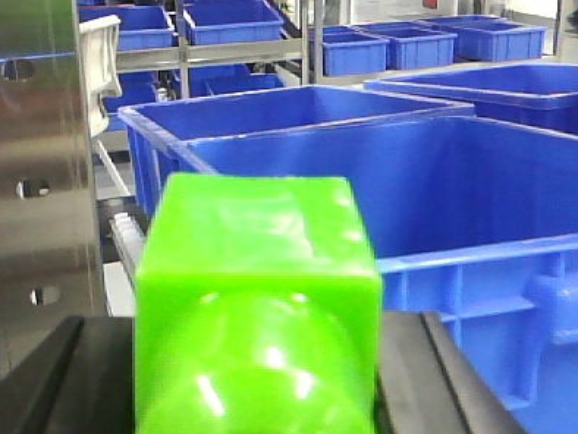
From the camera's point of view, which is nearer: the spot at (x=159, y=374) or the spot at (x=56, y=314)?
Answer: The spot at (x=159, y=374)
Estimate the distance from the camera to the spot at (x=530, y=76).
Answer: 50.0 inches
Determine whether the spot at (x=82, y=307) is located at a distance greater than 6 inches from the camera. Yes or no?
Answer: Yes
what's the real distance the spot at (x=461, y=289) to the spot at (x=344, y=101)
Answer: 33.5 inches
